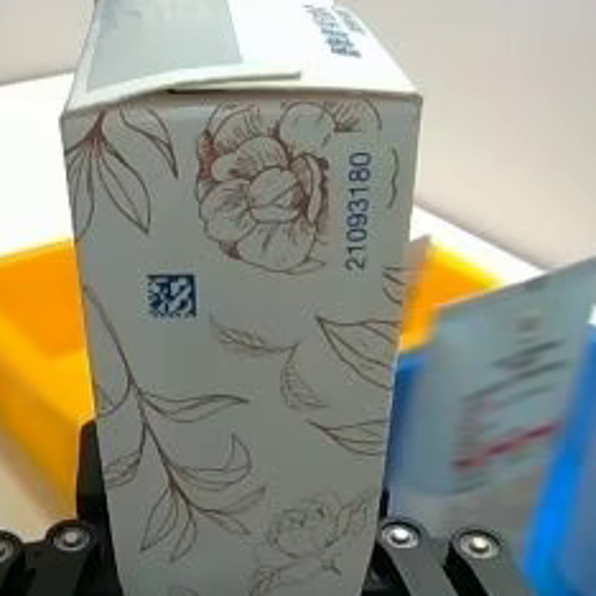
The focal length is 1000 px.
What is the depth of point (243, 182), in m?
0.115
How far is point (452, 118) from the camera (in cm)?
68.1
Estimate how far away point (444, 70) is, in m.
0.672
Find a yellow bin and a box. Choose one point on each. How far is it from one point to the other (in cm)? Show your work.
Yellow bin: pixel (19, 299), depth: about 54.6 cm
Box: pixel (240, 120), depth: about 10.9 cm
Offset in the image plane: about 9.3 cm
Depth offset = 54.6 - 10.9 = 43.7 cm
Total distance = sqrt(offset in the image plane^2 + depth offset^2) = sqrt(9.3^2 + 43.7^2) = 44.7 cm
